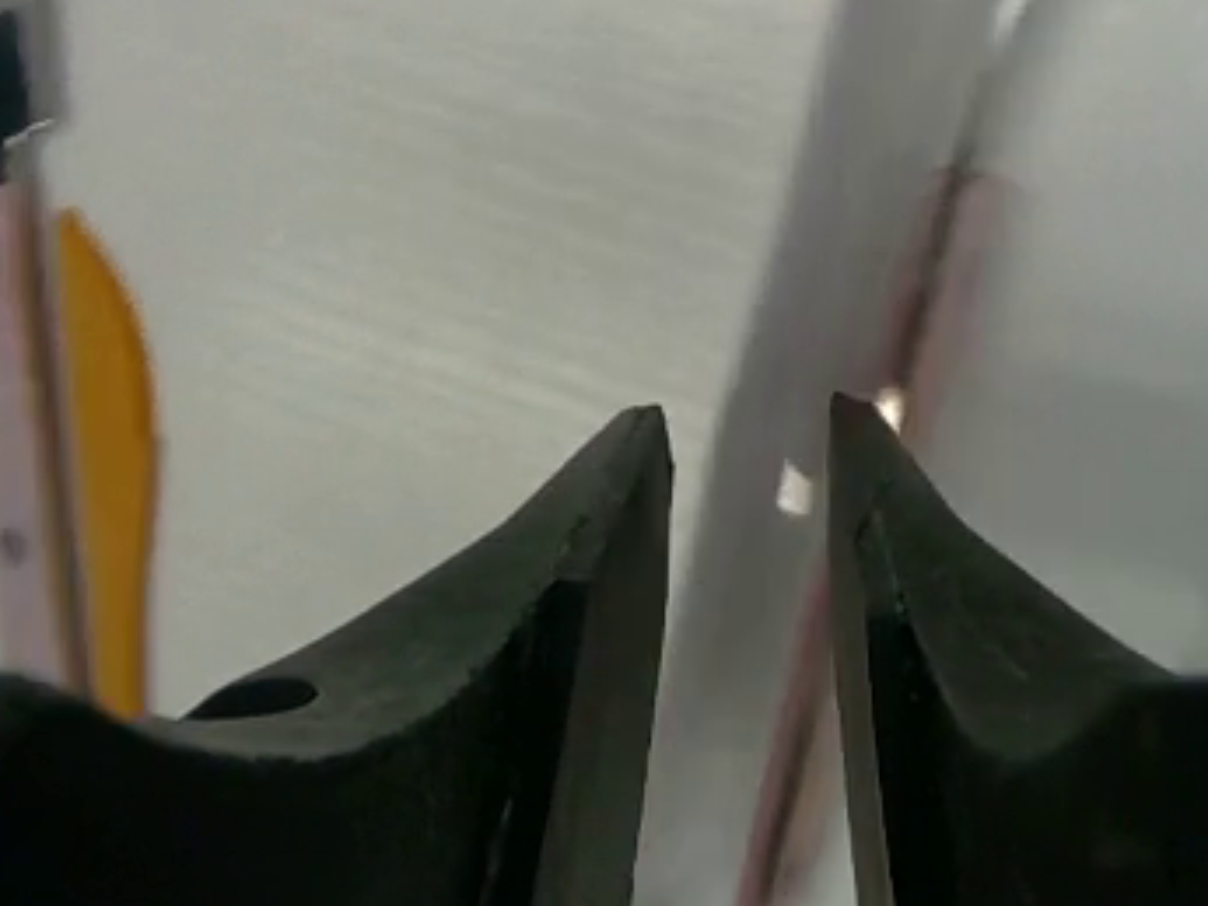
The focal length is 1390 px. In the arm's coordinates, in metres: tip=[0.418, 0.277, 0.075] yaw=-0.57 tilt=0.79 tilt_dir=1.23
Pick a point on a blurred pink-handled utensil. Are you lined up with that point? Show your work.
Blurred pink-handled utensil: pixel (947, 232)
Spot straight below the gripper: (828, 364)
Gap right in the image ~ 0.017 m
Gap up in the image ~ 0.018 m
Image right, in the arm's axes = (cos(yaw), sin(yaw)) = (cos(-0.57), sin(-0.57)) = (0.842, -0.540)
Image up, in the arm's axes = (-sin(yaw), cos(yaw)) = (0.540, 0.842)
Move = gap right * image right + gap up * image up = 0.017 * (0.842, -0.540) + 0.018 * (0.540, 0.842) = (0.024, 0.006) m
Goal = tip + move = (0.418, 0.277) + (0.024, 0.006) = (0.442, 0.283) m
Distance to move = sqrt(0.024**2 + 0.006**2) = 0.025 m
Lined up (within 0.02 m)? 0.025 >= 0.02, so no
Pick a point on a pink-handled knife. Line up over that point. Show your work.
Pink-handled knife: pixel (1, 285)
Spot straight below the gripper: (828, 364)
Gap right in the image ~ -0.135 m
Gap up in the image ~ 0.009 m
Image right, in the arm's axes = (cos(yaw), sin(yaw)) = (cos(-0.57), sin(-0.57)) = (0.842, -0.540)
Image up, in the arm's axes = (-sin(yaw), cos(yaw)) = (0.540, 0.842)
Move = gap right * image right + gap up * image up = -0.135 * (0.842, -0.540) + 0.009 * (0.540, 0.842) = (-0.109, 0.080) m
Goal = tip + move = (0.418, 0.277) + (-0.109, 0.080) = (0.309, 0.357) m
Distance to move = sqrt((-0.109)**2 + 0.080**2) = 0.135 m
Lined up already (within 0.02 m)? 0.135 >= 0.02, so no
